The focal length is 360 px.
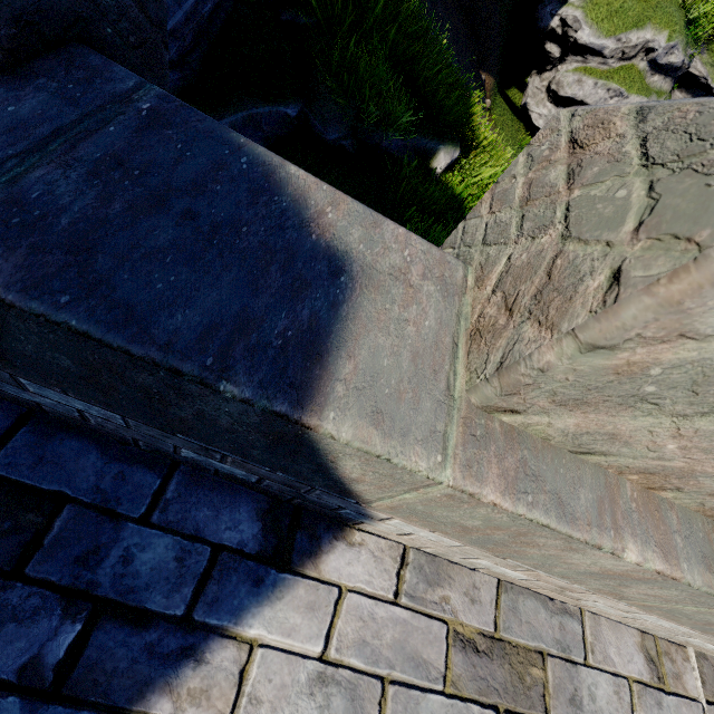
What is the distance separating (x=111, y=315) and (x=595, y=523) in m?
1.51

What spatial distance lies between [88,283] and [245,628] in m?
1.48

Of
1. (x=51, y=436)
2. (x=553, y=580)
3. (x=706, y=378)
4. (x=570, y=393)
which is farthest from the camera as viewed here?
(x=553, y=580)

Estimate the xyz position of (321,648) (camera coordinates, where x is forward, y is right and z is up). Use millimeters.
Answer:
(1568, -154, -1282)

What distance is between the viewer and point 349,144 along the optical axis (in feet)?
19.9

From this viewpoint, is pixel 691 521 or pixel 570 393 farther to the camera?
pixel 691 521

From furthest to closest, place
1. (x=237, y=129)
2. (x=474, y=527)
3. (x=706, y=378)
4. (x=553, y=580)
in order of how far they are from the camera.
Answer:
(x=237, y=129) > (x=553, y=580) > (x=474, y=527) > (x=706, y=378)

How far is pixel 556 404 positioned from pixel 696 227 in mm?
535

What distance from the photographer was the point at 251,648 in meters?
1.50

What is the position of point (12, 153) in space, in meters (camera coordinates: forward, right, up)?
(0.92, -0.89, 0.52)

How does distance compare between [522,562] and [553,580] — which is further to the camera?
[553,580]

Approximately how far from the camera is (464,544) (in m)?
1.59

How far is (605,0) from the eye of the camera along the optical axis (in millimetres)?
11992

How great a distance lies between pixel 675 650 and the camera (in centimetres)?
234

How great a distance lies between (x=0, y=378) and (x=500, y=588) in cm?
259

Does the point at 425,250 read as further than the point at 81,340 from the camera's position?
Yes

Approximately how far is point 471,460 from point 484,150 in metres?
7.34

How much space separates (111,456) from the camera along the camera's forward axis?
62.4 inches

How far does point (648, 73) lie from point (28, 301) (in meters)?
20.3

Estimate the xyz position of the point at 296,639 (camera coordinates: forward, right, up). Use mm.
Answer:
(1548, -264, -1226)

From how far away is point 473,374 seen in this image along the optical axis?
117 cm

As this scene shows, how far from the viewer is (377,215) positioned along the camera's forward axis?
55.6 inches

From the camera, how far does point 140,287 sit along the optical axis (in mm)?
894
